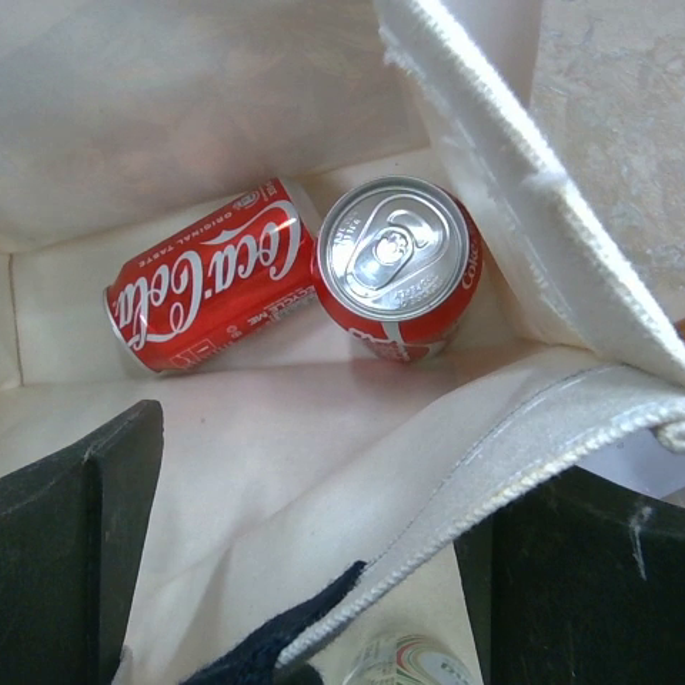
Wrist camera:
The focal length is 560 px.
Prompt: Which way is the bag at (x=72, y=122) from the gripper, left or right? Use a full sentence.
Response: From the hand's current position, the bag at (x=72, y=122) is to the left.

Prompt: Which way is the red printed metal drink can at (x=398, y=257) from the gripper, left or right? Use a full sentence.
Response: From the hand's current position, the red printed metal drink can at (x=398, y=257) is to the right.

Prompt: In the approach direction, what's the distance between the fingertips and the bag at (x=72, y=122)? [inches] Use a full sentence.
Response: The axial distance from the jaws to the bag at (x=72, y=122) is 7 in.

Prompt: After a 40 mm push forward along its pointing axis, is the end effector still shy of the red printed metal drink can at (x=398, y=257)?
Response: Yes

